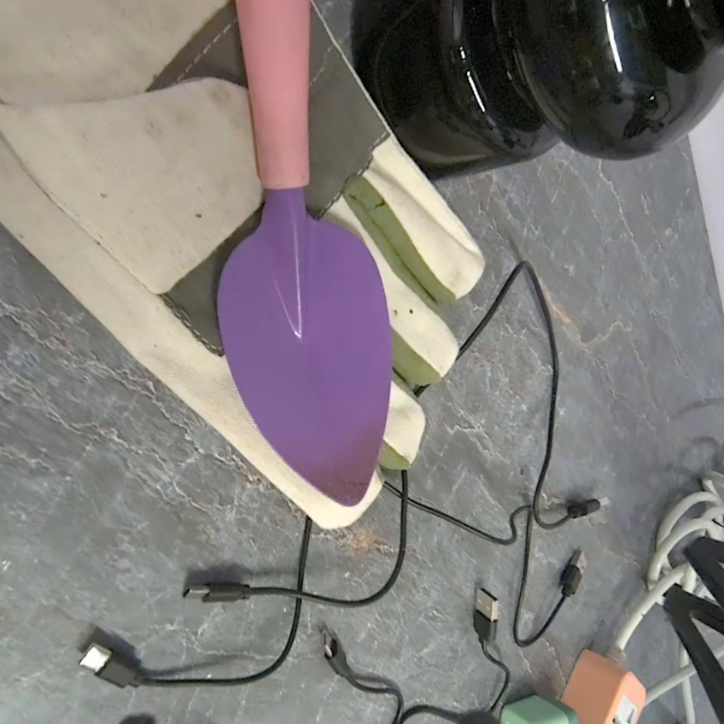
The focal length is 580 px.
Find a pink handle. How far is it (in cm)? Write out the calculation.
Pixel: (268, 6)
Opposite edges: (244, 52), (308, 50)
Span in pixels = √((308 - 244)² + (52 - 50)²) = 64 px
Real span ≈ 2.1 cm
Depth = focal length · real span / span in pixels = 580 · 2.1 / 64 = 19.0 cm
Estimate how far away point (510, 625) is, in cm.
35.1
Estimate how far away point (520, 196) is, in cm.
30.4
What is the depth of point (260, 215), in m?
0.204
